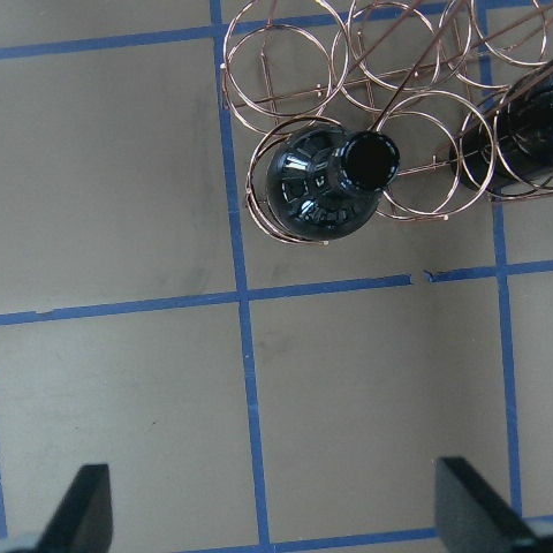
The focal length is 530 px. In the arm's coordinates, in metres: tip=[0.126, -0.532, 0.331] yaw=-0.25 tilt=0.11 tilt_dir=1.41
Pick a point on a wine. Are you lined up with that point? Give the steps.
Wine: at (313, 196)
Going straight down, the gripper lands at: (247, 344)
Gap right in the picture ≈ 0.035 m
Gap up in the picture ≈ 0.105 m
Picture right, in the arm's axes = (cos(yaw), sin(yaw)) = (cos(-0.25), sin(-0.25)) = (0.969, -0.247)
Picture up, in the arm's axes = (-sin(yaw), cos(yaw)) = (0.247, 0.969)
Move = gap right · picture right + gap up · picture up = 0.035 · (0.969, -0.247) + 0.105 · (0.247, 0.969) = (0.060, 0.093) m
Goal = tip + move = (0.126, -0.532) + (0.060, 0.093) = (0.186, -0.439) m
Length of the move = √(0.060² + 0.093²) = 0.111 m
Lined up (within 0.02 m)? 0.111 ≥ 0.02, so no
